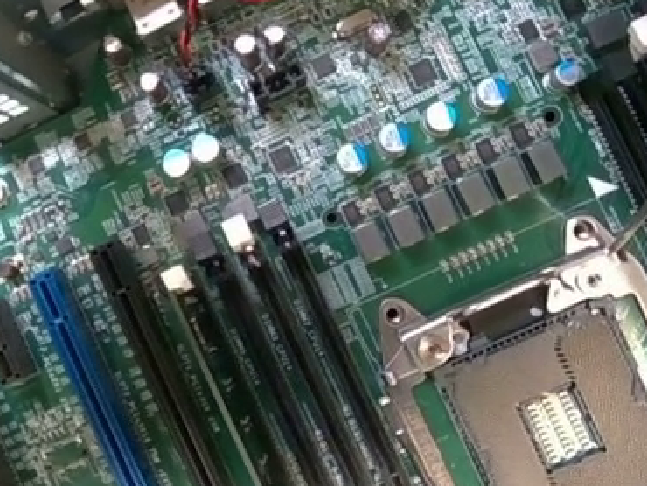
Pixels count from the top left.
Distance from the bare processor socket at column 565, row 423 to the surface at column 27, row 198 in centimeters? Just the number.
17

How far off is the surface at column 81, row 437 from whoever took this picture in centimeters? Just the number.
20

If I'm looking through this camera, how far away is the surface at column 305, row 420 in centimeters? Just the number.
20

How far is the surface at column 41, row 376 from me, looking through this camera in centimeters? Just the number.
20

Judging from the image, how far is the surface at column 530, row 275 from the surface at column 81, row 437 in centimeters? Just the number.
14

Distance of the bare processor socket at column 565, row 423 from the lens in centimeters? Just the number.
20

